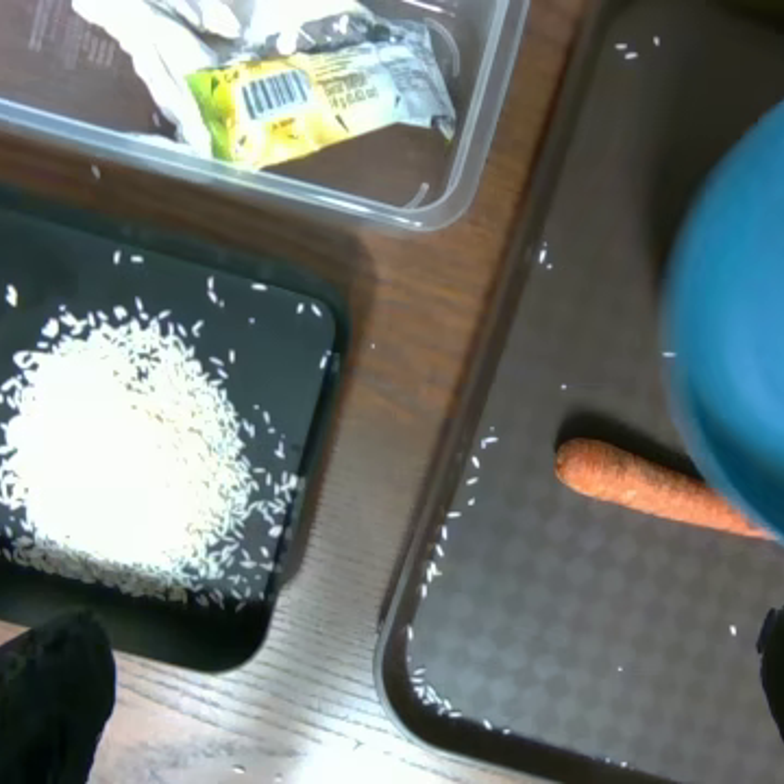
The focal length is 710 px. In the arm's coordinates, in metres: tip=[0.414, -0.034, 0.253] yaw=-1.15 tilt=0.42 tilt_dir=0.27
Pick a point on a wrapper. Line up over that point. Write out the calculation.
Wrapper: pixel (310, 99)
Going straight down, the gripper lands at: (393, 440)
Gap right in the picture ≈ -0.037 m
Gap up in the picture ≈ 0.147 m
Picture right, in the arm's axes = (cos(yaw), sin(yaw)) = (cos(-1.15), sin(-1.15)) = (0.408, -0.913)
Picture up, in the arm's axes = (-sin(yaw), cos(yaw)) = (0.913, 0.408)
Move = gap right × picture right + gap up × picture up = -0.037 × (0.408, -0.913) + 0.147 × (0.913, 0.408) = (0.119, 0.094) m
Goal = tip + move = (0.414, -0.034) + (0.119, 0.094) = (0.533, 0.060) m
Length of the move = √(0.119² + 0.094²) = 0.152 m
Lined up before the move (within 0.02 m)? 0.152 ≥ 0.02, so no
